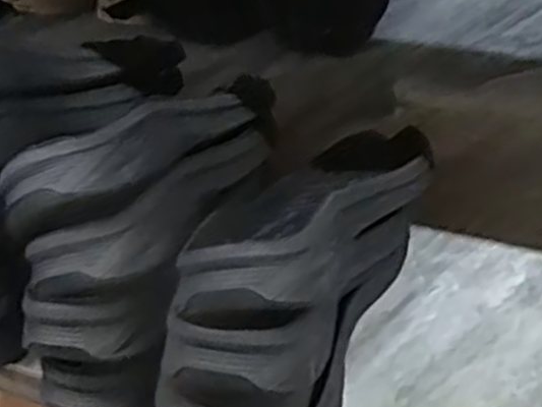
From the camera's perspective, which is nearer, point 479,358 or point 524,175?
point 479,358

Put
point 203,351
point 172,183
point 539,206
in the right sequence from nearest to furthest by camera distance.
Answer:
point 203,351
point 172,183
point 539,206

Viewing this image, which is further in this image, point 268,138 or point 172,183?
point 268,138

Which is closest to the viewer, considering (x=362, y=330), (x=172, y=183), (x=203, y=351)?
(x=203, y=351)

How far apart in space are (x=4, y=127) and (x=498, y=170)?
43.0 cm

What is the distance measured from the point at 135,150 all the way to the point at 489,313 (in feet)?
0.973

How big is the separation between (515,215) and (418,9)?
402 mm

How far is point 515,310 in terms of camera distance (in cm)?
62.1

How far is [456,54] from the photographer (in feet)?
3.001

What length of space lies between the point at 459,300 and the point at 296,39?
42.7cm

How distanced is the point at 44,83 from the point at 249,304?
274 millimetres

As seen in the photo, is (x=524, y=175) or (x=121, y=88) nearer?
(x=121, y=88)

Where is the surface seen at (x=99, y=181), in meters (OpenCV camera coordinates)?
(-0.101, -0.013, 0.476)

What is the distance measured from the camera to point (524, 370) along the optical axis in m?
0.579

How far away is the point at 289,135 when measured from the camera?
804mm

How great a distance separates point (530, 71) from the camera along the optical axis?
87.4cm

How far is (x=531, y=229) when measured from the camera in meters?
0.681

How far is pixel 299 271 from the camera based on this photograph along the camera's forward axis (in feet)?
1.422

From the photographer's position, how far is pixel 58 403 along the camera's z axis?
0.549 m

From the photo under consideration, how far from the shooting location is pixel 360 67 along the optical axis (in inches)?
35.81

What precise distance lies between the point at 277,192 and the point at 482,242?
174 millimetres

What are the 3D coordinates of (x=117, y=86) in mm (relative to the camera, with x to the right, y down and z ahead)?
(-123, -94, 645)

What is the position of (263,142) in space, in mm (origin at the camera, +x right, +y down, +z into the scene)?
(-6, -48, 645)
